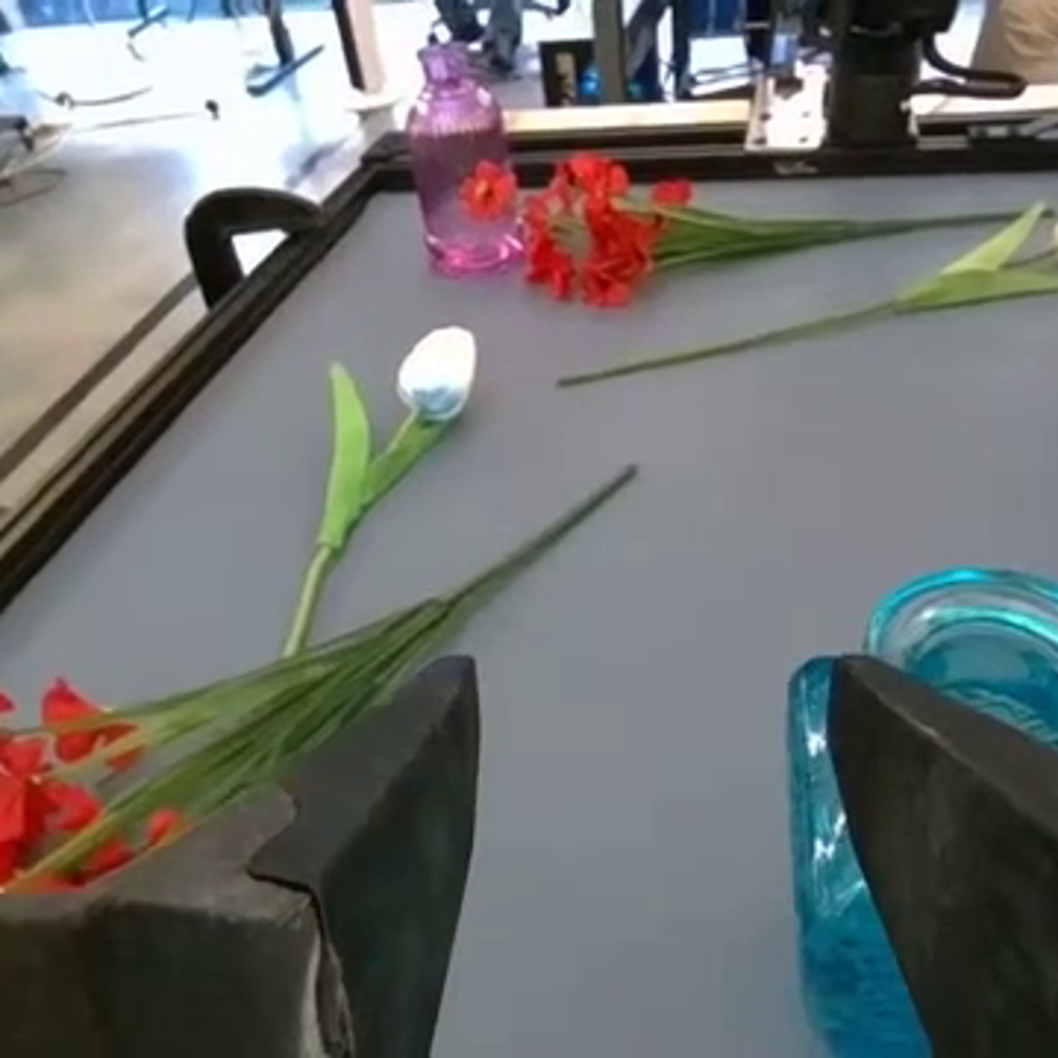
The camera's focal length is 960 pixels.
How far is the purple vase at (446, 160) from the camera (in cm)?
58.4
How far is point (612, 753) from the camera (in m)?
0.31
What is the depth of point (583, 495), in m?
0.42
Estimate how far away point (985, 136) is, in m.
0.63
